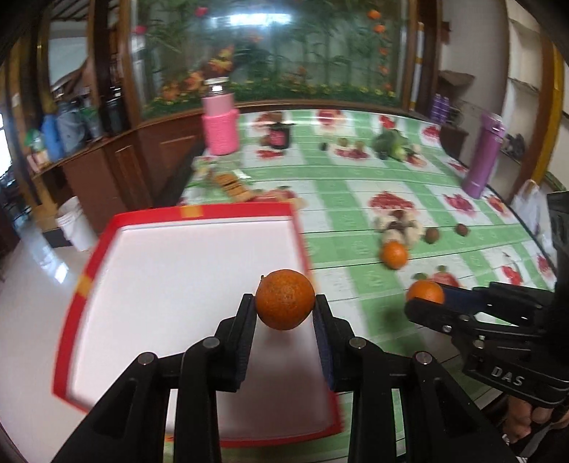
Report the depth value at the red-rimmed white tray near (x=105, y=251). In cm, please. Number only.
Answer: 22.7
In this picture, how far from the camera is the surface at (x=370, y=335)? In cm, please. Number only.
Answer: 18.8
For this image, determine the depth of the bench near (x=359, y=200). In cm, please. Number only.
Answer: 35.4
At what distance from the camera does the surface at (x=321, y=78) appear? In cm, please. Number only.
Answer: 115.3
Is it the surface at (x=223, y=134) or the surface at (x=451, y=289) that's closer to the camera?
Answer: surface at (x=451, y=289)
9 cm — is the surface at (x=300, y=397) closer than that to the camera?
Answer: no
